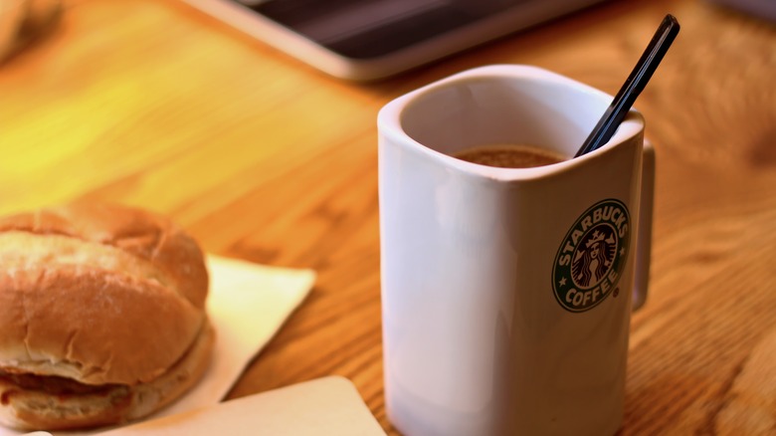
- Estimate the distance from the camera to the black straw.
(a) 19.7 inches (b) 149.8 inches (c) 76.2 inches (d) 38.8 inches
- (a) 19.7 inches
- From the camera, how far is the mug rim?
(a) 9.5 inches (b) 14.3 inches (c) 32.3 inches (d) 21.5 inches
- (d) 21.5 inches
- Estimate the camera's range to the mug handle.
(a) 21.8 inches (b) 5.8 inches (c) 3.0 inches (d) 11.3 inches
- (a) 21.8 inches
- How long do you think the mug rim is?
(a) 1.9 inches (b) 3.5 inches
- (b) 3.5 inches
